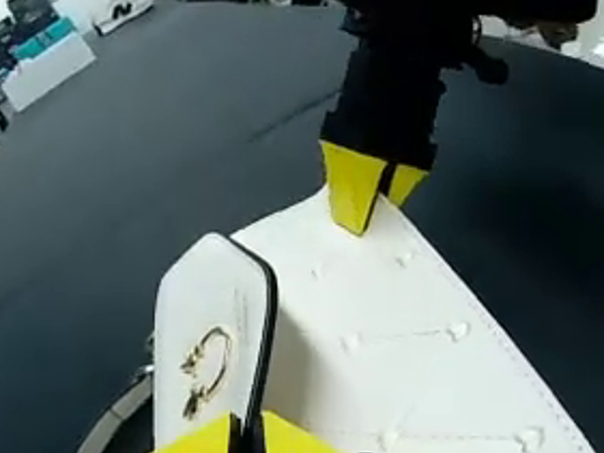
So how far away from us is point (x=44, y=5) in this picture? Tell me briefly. The camera is 397.0cm from point (x=44, y=5).
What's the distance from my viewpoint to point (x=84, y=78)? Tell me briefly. Somewhere near 111.1cm.
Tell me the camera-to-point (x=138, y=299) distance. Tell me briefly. Estimated at 31.8cm.
